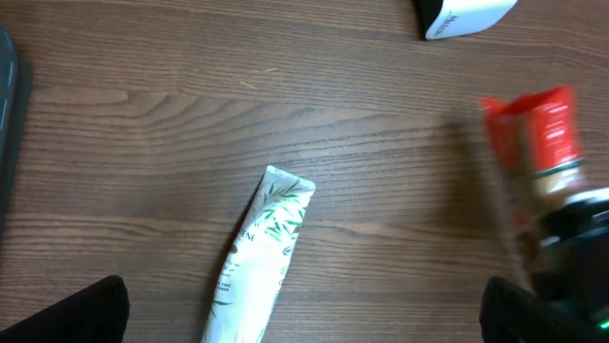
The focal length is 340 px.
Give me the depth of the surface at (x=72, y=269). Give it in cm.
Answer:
Approx. 30.3 centimeters
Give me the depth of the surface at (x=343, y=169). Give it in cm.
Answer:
Approx. 35.4 centimeters
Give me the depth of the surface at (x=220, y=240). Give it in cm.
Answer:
Approx. 32.7 centimeters
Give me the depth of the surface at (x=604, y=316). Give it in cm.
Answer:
Approx. 21.2 centimeters
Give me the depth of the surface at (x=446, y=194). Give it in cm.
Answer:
Approx. 37.4 centimeters
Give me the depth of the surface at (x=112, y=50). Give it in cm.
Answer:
Approx. 32.3 centimeters
